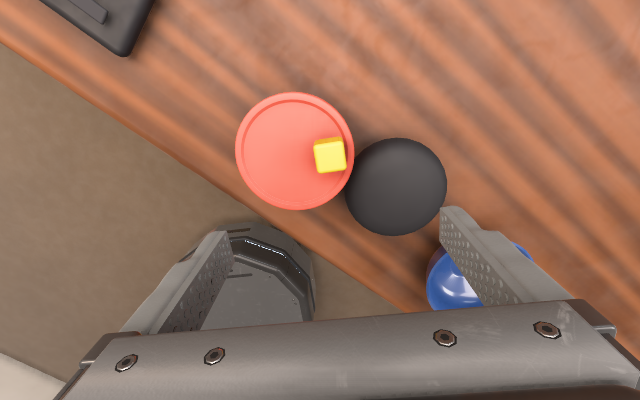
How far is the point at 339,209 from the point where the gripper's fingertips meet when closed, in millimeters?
176

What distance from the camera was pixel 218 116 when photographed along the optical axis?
30.4 centimetres

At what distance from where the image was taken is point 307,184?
25.0 centimetres

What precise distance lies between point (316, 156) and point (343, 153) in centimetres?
1.9

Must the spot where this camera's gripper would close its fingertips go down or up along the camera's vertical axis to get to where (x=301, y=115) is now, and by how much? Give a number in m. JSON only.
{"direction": "up", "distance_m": 0.082}

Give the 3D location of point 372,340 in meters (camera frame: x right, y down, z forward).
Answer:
(0.011, 0.031, 0.067)

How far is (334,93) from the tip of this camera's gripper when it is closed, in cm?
17.8

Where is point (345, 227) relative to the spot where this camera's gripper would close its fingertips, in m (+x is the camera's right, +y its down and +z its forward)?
(0.022, 0.012, 0.183)

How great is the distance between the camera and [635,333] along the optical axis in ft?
1.278

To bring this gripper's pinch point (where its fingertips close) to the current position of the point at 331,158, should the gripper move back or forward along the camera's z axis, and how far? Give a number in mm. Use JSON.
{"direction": "forward", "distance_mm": 54}

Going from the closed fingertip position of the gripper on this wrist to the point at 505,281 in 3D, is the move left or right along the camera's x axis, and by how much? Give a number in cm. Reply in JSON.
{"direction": "right", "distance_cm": 5.3}

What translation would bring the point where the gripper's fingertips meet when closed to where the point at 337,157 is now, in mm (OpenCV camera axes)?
(6, -49, 54)

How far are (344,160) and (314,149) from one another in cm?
2.3

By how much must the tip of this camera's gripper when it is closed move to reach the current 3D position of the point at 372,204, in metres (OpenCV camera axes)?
(0.042, -0.015, 0.123)

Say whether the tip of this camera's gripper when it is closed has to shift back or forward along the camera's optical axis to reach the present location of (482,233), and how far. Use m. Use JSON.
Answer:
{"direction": "back", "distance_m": 0.038}

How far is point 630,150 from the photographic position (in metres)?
0.304

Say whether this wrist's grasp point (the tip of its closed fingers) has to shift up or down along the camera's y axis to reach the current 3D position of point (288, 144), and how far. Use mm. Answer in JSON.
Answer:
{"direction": "up", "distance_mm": 62}

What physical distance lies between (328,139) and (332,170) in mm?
24

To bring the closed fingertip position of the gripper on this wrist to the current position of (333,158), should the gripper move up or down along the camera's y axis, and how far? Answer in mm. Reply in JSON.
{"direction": "up", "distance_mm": 48}

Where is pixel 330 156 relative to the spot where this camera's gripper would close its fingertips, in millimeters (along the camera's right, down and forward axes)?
(1, -50, 53)
